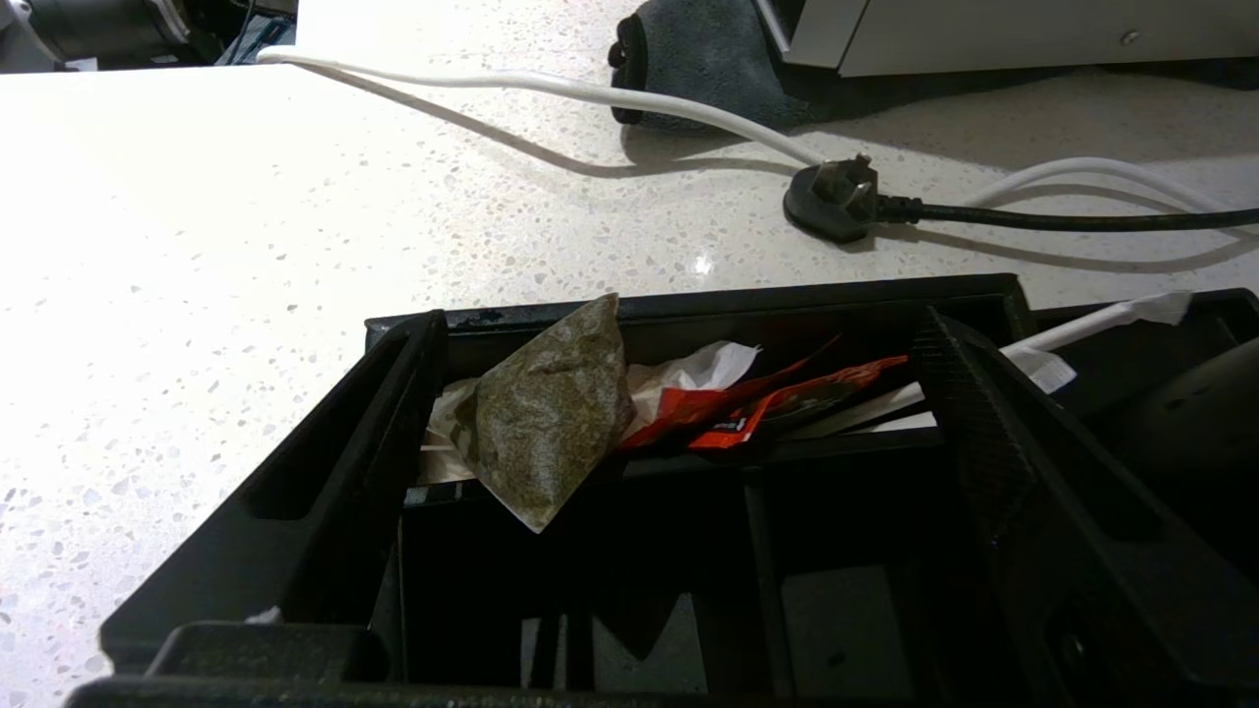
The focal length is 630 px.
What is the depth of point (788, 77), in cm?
30.6
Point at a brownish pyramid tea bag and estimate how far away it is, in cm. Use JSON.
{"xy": [544, 416], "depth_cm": 12.7}
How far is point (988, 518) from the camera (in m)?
0.095
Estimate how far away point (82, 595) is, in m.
0.188
